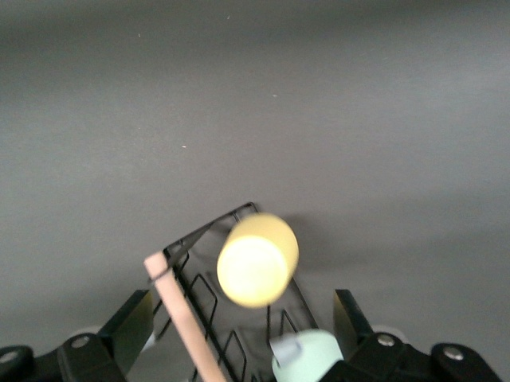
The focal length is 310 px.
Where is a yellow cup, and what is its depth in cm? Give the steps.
Position in the image: (257, 260)
Edge pixels: (224, 245), (292, 276)
Apparent size = √((292 − 224)² + (276 − 245)²) = 75 px
Physical size ≈ 6.0 cm
Distance = focal length × physical size / apparent size = 310 × 6.0 / 75 = 24.8 cm
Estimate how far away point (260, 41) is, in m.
0.37
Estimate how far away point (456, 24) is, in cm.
36.5
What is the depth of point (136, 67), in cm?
38.2
